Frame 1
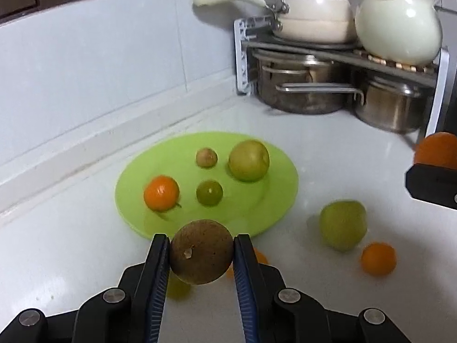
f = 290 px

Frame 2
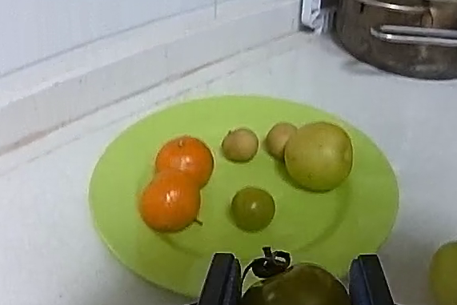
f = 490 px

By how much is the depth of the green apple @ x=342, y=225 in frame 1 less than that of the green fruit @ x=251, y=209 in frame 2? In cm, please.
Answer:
8.4 cm
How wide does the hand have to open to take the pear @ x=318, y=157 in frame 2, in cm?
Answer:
4.8 cm
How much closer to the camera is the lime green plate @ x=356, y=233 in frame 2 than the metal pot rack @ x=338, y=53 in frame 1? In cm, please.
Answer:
8.0 cm
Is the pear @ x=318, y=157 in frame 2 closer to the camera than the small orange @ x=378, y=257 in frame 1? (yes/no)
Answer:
No
